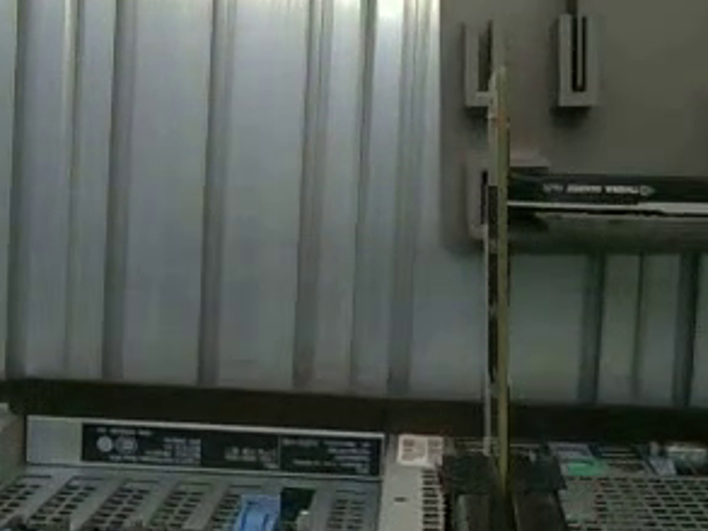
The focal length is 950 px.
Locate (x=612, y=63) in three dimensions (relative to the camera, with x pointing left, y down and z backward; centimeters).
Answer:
(-10.4, -8.1, -37.1)

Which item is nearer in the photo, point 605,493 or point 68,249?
point 605,493

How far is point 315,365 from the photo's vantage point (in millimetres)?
399

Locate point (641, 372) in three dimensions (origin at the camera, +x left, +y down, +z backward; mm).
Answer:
(-121, 45, -393)

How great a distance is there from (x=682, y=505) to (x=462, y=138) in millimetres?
160

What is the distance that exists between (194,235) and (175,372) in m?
0.06

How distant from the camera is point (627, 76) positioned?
371 mm

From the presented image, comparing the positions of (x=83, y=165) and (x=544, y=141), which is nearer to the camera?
(x=544, y=141)

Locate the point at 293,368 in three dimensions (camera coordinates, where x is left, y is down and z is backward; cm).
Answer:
(2.4, 4.2, -40.0)

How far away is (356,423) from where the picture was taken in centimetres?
38.6

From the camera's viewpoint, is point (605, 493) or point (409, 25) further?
point (409, 25)

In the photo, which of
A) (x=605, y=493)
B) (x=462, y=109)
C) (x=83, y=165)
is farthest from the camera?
(x=83, y=165)

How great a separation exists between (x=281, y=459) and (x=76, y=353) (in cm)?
9.6

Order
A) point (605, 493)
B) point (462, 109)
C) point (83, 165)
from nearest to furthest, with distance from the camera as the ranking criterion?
1. point (605, 493)
2. point (462, 109)
3. point (83, 165)

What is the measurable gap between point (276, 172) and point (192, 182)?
35mm

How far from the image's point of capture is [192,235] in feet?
1.31

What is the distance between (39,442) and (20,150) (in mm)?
118

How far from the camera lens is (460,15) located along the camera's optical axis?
14.66 inches

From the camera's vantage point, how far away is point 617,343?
0.39 meters

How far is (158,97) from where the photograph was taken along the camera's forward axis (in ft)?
1.30

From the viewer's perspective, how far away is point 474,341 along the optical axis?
1.296ft

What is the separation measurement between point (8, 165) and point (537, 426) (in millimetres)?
240

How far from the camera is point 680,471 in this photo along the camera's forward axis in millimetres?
346
